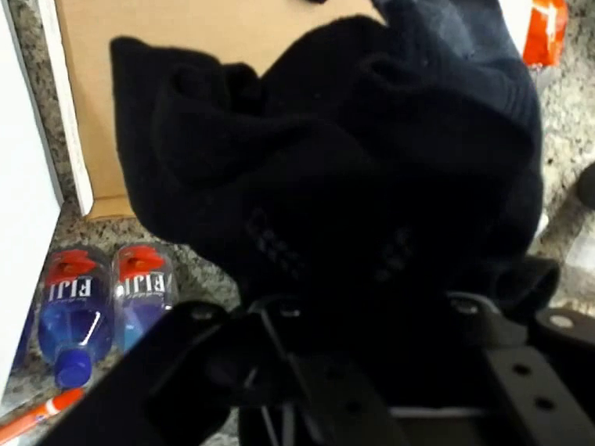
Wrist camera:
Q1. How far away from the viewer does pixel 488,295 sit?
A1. Maybe 14.3 cm.

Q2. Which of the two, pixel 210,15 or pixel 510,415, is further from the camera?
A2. Pixel 210,15 lies farther out.

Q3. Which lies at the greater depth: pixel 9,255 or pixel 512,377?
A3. Farther: pixel 9,255

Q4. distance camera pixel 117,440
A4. The depth is 8.9 cm.

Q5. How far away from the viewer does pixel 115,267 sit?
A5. Its depth is about 59.5 cm.

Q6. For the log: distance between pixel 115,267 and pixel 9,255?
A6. Just about 17.0 cm.

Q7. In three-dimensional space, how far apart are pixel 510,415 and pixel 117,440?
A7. 6.2 cm or so.

